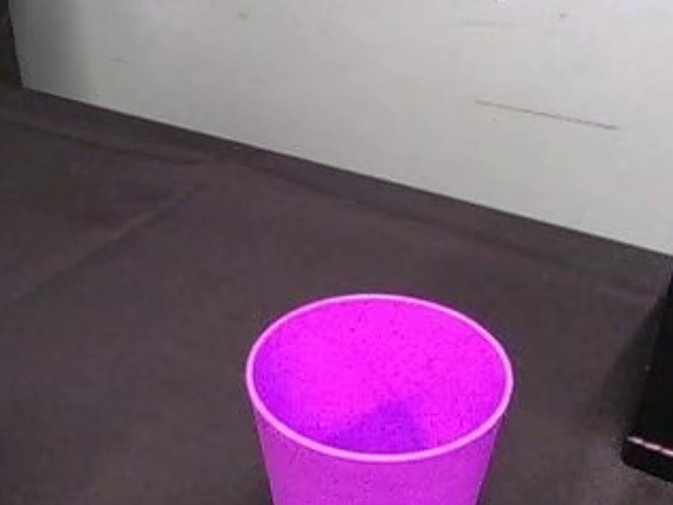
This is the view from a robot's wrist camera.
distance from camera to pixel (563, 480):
282mm
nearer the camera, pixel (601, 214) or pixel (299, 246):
pixel (299, 246)
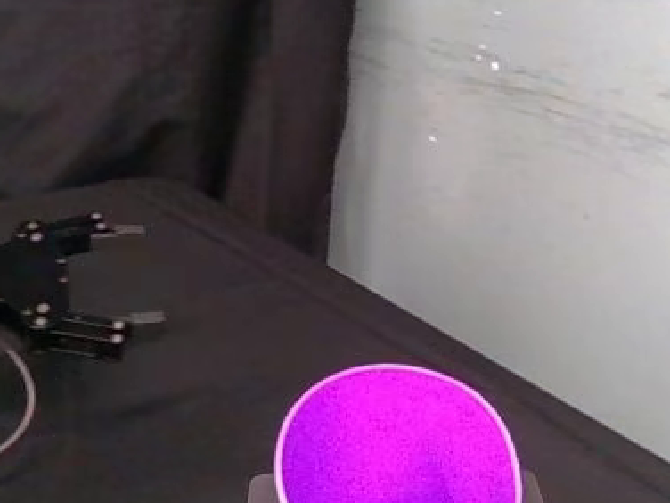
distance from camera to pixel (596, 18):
724mm
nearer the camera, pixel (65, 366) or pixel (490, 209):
pixel (65, 366)
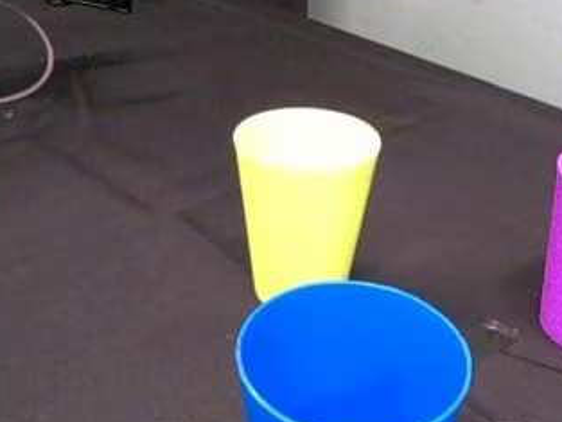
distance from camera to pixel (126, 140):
488mm
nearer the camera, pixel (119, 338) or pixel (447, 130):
pixel (119, 338)
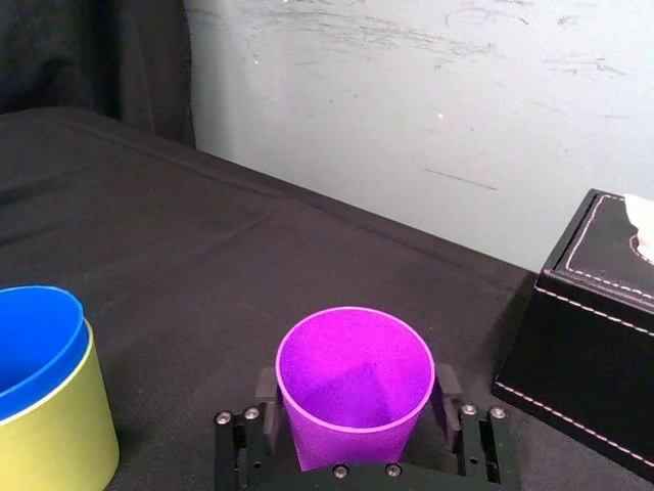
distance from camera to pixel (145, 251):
361mm
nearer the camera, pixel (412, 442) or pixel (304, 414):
pixel (304, 414)
